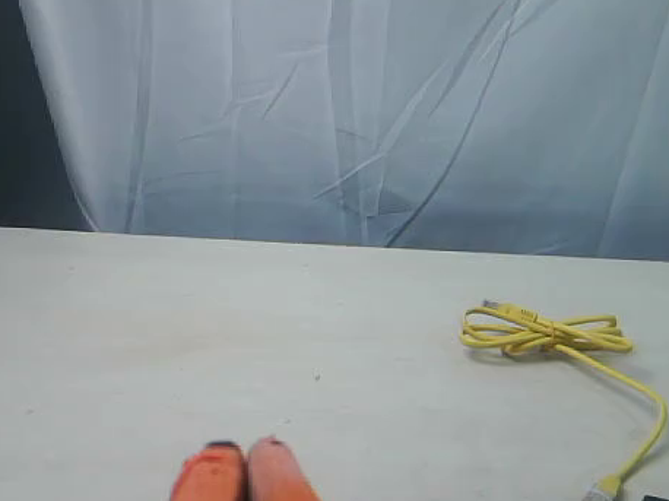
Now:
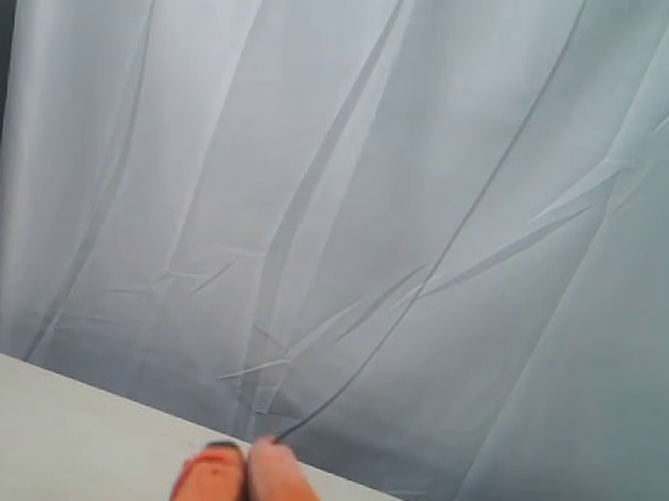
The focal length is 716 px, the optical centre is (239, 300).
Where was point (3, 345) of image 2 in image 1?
[101, 224]
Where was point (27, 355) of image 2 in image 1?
[126, 227]
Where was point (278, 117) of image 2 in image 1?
out of view
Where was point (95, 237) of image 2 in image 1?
[149, 89]
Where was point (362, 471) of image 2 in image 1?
[493, 242]
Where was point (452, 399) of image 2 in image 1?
[574, 137]
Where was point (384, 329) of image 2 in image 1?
[480, 84]
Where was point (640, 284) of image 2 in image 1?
out of view
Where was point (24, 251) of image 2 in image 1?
[86, 128]
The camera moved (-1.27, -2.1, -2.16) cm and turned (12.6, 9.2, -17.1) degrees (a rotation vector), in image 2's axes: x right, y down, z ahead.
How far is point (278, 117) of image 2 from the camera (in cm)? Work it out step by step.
Same point in image 1: out of view, so can't triangulate
Depth ≈ 70.7 cm
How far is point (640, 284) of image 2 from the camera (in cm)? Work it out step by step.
Same point in image 1: out of view, so can't triangulate
Depth ≈ 75.6 cm
